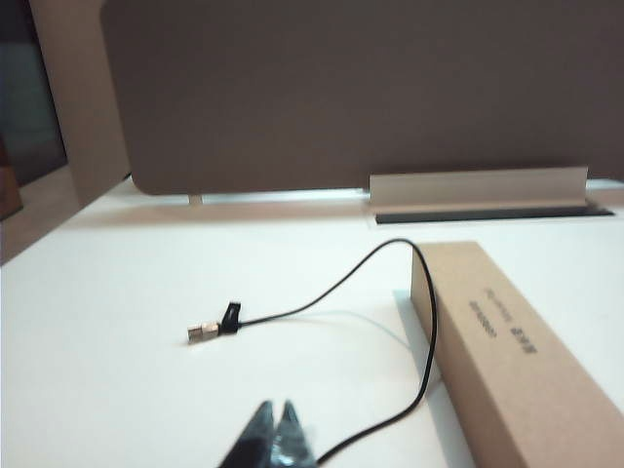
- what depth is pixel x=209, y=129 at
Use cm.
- 76.3 cm
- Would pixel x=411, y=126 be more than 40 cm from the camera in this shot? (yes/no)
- yes
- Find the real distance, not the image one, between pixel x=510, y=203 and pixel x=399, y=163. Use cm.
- 20.8 cm
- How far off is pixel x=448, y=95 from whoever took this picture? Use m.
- 0.739 m
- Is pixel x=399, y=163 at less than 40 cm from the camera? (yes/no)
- no
